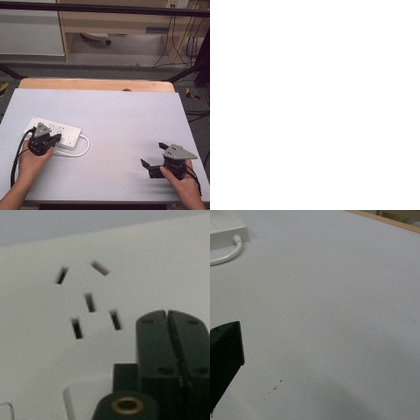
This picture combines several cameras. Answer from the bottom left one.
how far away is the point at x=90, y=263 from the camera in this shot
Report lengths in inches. 5.5
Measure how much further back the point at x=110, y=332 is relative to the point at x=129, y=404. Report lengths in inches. 1.9
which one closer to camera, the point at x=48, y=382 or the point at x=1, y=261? point at x=48, y=382
